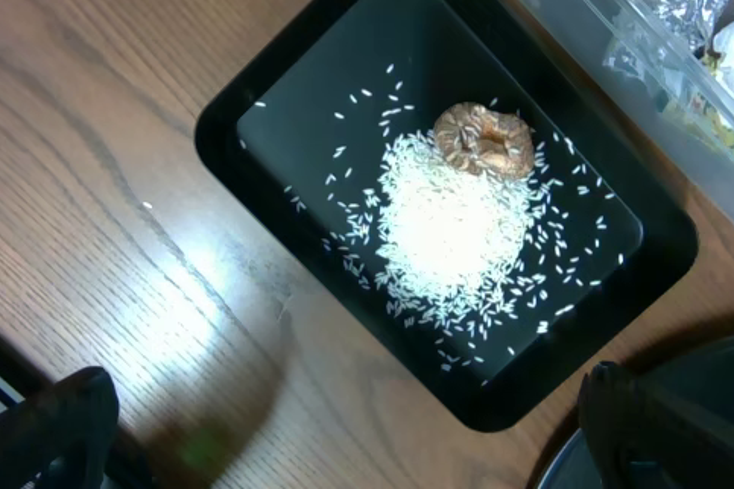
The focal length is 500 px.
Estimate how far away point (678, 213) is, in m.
0.299
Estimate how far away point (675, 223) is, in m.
0.305
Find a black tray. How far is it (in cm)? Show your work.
Location: (409, 15)
Edge pixels: (293, 21), (610, 338)
Size in pixels = √((610 − 293)² + (338 − 21)²) = 448 px
True size ≈ 28.0 cm
Distance from the camera = focal length × true size ÷ size in pixels = 500 × 28.0 ÷ 448 = 31.2 cm
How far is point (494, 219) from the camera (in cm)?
32.6
